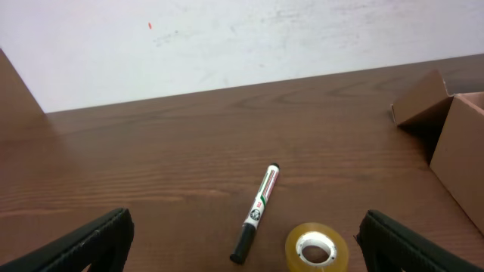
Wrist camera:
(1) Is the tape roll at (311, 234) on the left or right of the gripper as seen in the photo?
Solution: right
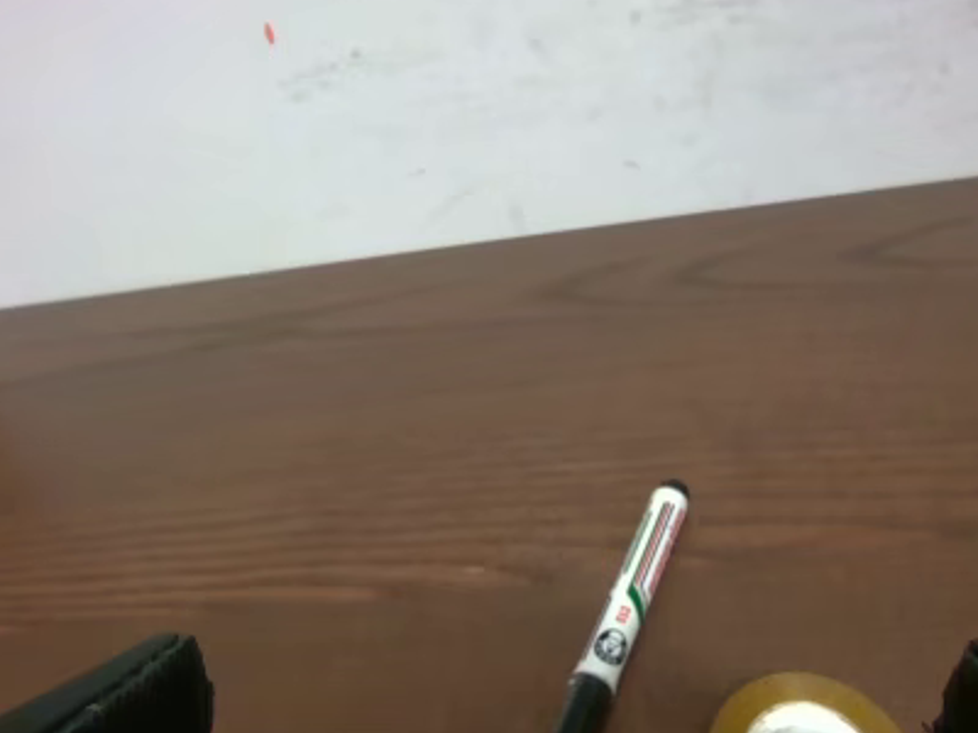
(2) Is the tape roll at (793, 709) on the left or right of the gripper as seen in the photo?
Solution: right
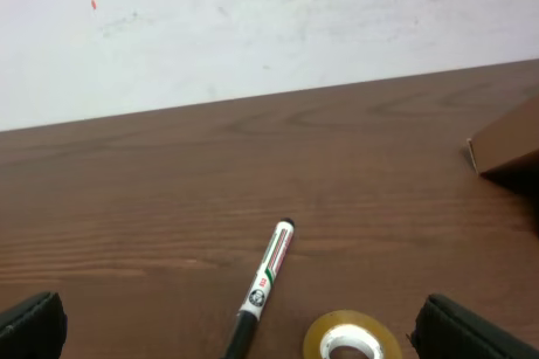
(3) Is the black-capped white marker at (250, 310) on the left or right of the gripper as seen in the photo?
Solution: right
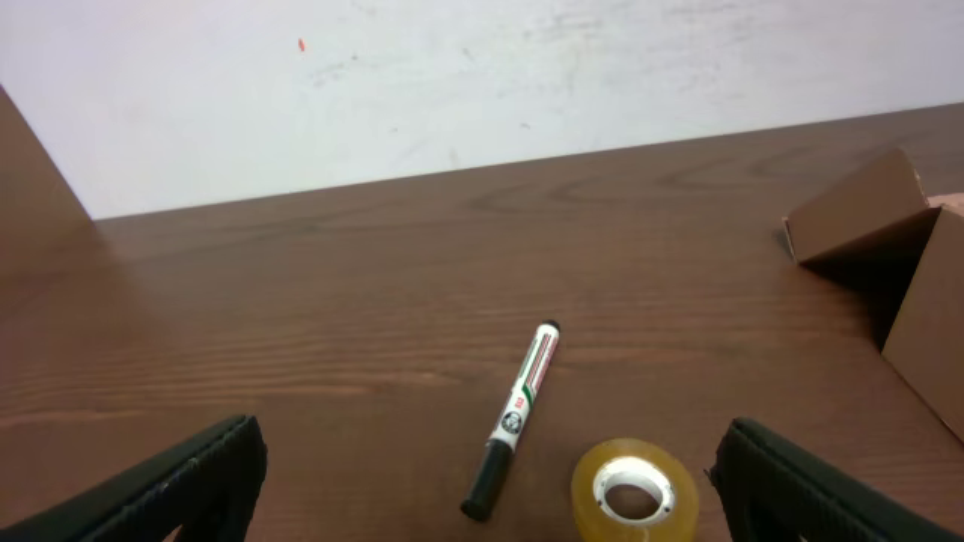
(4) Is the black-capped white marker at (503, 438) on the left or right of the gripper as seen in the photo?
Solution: right
